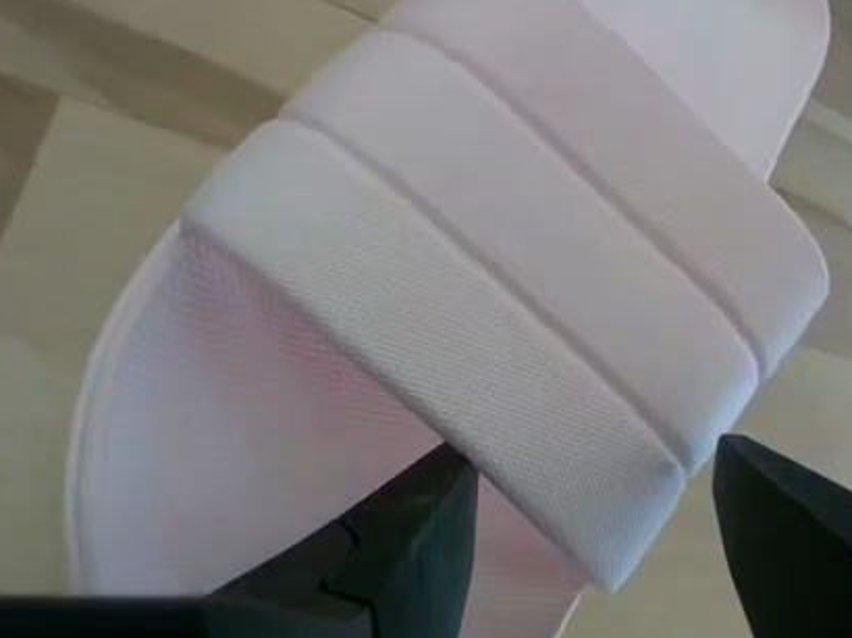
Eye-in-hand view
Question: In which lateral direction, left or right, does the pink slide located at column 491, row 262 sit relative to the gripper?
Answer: left

